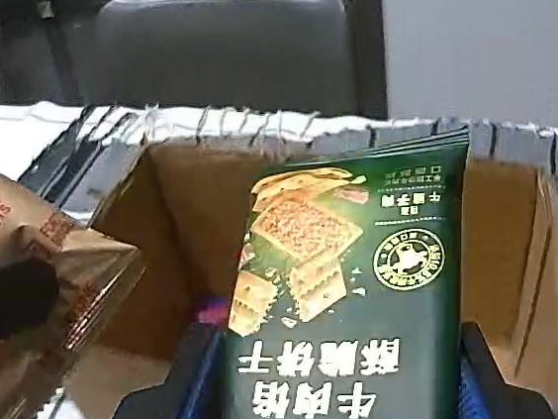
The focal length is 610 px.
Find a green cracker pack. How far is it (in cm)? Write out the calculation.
Location: (342, 333)
Edge pixels: (228, 318), (458, 323)
Size in pixels = sqrt((458 - 228)^2 + (323 - 318)^2) = 230 px
Real size ≈ 4.4 cm
Depth = focal length * real size / size in pixels = 610 * 4.4 / 230 = 11.7 cm
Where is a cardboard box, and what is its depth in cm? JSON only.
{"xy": [177, 203], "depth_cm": 37.2}
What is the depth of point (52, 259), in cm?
14.1
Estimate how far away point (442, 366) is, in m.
0.10
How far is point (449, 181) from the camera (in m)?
0.13
